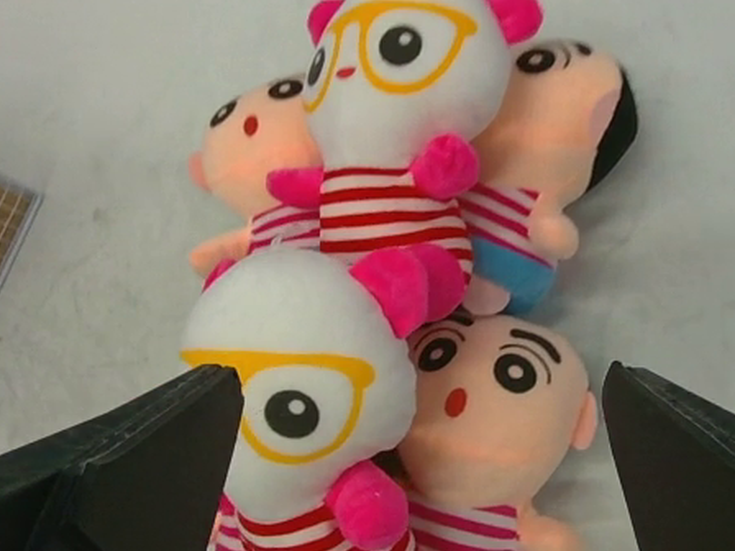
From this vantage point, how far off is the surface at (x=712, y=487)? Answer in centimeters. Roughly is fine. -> 9 cm
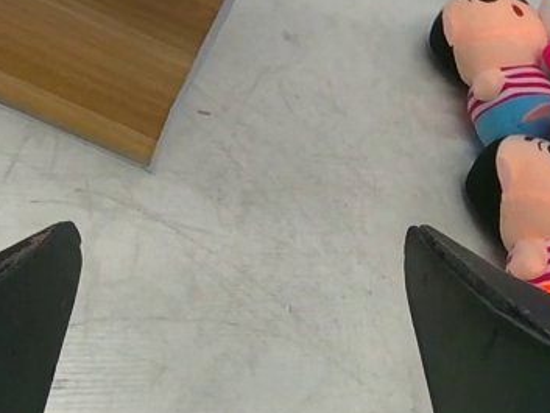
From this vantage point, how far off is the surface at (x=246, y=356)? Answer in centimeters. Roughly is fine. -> 43 cm
